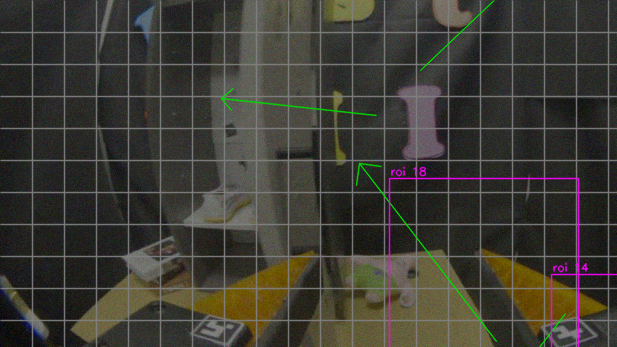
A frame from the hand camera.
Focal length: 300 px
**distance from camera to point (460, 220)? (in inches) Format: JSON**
{"result_in": 41.6}

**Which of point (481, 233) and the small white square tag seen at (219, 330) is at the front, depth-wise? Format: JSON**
{"result": "small white square tag seen at (219, 330)"}

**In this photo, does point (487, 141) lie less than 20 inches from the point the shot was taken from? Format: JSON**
{"result": false}

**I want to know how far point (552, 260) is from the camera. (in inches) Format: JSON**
{"result_in": 31.1}

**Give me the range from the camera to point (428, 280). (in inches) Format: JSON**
{"result_in": 32.4}

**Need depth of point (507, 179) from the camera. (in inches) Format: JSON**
{"result_in": 37.8}

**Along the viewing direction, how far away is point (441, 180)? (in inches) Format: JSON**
{"result_in": 40.5}

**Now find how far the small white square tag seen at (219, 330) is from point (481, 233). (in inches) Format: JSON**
{"result_in": 47.7}

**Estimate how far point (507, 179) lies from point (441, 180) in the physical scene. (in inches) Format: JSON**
{"result_in": 10.3}

